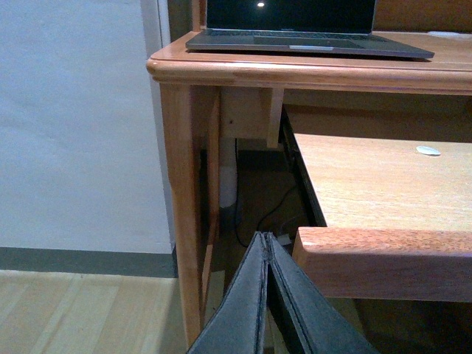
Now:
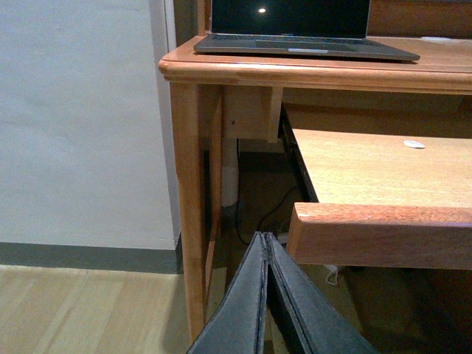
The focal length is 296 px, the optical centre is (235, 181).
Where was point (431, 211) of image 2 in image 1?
[460, 237]
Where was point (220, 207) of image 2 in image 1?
[218, 208]
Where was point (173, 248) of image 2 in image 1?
[170, 251]
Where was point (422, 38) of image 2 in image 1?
[430, 33]
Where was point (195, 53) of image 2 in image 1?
[187, 51]
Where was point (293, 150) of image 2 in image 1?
[295, 159]
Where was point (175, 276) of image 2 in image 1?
[172, 280]
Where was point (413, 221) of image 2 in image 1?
[439, 251]
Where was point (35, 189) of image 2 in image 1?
[24, 192]
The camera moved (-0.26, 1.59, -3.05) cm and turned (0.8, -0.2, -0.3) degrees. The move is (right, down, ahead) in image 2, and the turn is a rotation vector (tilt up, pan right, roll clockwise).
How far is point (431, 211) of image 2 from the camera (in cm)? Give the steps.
Same point in image 1: (460, 237)
Lens distortion: small
Without the rotation = (460, 237) rotated by (-0.8, 0.2, 0.3) degrees = (462, 243)
Shift in y = 243 - 211 = 32 px
Pixels from centre = 243 - 181 = 62 px
Depth = (focal length × move down - pixels from centre × move ahead) / shift = (296 × 1.59 - 62 × (-3.05)) / 32 = (470.64 - (-189.1)) / 32 = 659.74 / 32 = 20.6 cm
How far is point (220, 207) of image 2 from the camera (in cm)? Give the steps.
Same point in image 1: (218, 208)
Lens distortion: small
Without the rotation = (218, 208) rotated by (-0.8, 0.2, 0.3) degrees = (219, 212)
Shift in y = 212 - 207 = 5 px, too small to triangulate
Depth by eye ≈ 111.0 cm
